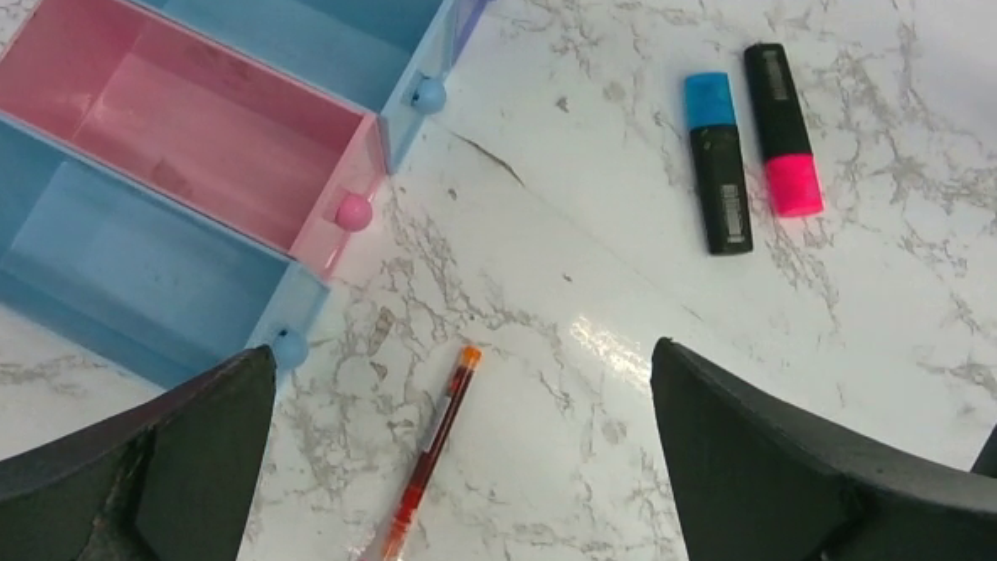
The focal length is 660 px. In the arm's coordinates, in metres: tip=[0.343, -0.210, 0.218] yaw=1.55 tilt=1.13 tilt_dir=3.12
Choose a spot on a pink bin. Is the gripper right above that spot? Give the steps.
Pink bin: at (213, 130)
Going straight down, the gripper lands at: (460, 408)
Offset right in the image ≈ -0.138 m
Offset up in the image ≈ 0.151 m
Image right, in the arm's axes = (cos(yaw), sin(yaw)) = (cos(1.55), sin(1.55)) = (0.021, 1.000)
Image up, in the arm's axes = (-sin(yaw), cos(yaw)) = (-1.000, 0.021)
Move = offset right · image right + offset up · image up = -0.138 · (0.021, 1.000) + 0.151 · (-1.000, 0.021) = (-0.154, -0.135) m
New position = tip + move = (0.343, -0.210) + (-0.154, -0.135) = (0.189, -0.345) m
Distance to move = √((-0.154)² + (-0.135)²) = 0.205 m
Lined up (within 0.02 m)? 0.205 ≥ 0.02, so no
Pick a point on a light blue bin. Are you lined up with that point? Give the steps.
Light blue bin: at (127, 273)
Going straight down, the gripper lands at: (460, 408)
Offset right in the image ≈ -0.177 m
Offset up in the image ≈ 0.069 m
Image right, in the arm's axes = (cos(yaw), sin(yaw)) = (cos(1.55), sin(1.55)) = (0.021, 1.000)
Image up, in the arm's axes = (-sin(yaw), cos(yaw)) = (-1.000, 0.021)
Move = offset right · image right + offset up · image up = -0.177 · (0.021, 1.000) + 0.069 · (-1.000, 0.021) = (-0.073, -0.176) m
New position = tip + move = (0.343, -0.210) + (-0.073, -0.176) = (0.270, -0.386) m
Distance to move = √((-0.073)² + (-0.176)²) = 0.191 m
Lined up (within 0.02 m)? 0.191 ≥ 0.02, so no
